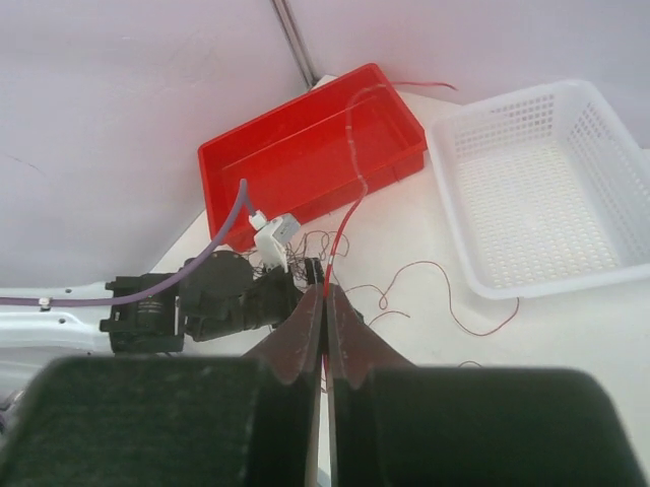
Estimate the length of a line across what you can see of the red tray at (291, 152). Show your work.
Real size ≈ 43.4 cm
Edge pixels: (206, 204), (408, 110)
Size in pixels = sqrt((408 - 206)^2 + (204 - 110)^2) = 223 px
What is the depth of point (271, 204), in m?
0.838
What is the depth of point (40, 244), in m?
0.722
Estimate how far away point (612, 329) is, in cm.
52.9
